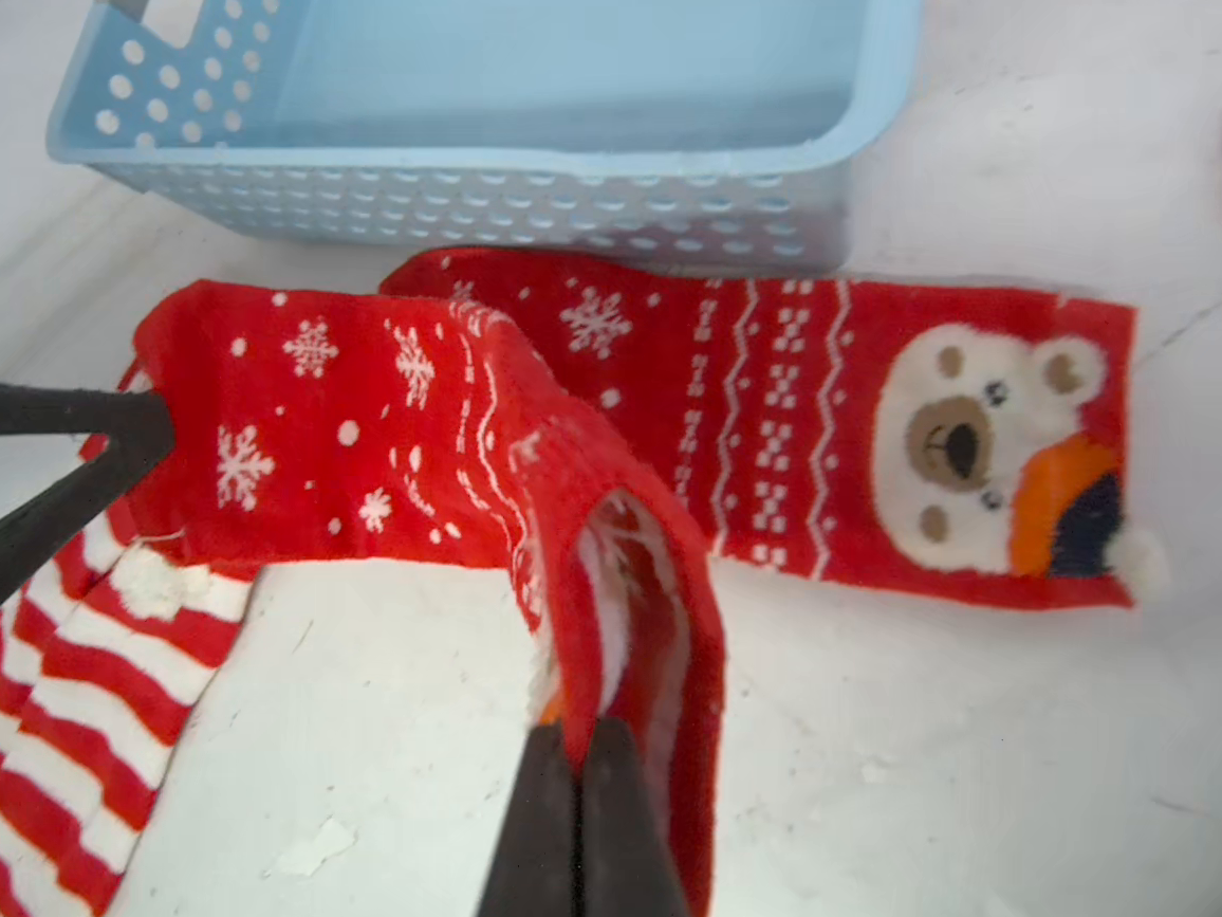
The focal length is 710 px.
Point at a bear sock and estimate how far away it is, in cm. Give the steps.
Location: (778, 406)
Endpoints: (755, 563), (777, 280)
Size in the image = sqrt((777 - 755)^2 + (563 - 280)^2) = 284 px
Real size: about 8.0 cm
Depth = focal length * real size / size in the image = 710 * 8.0 / 284 = 20.0 cm
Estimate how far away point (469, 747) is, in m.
0.227
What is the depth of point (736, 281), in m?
0.229
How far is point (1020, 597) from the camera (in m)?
0.174
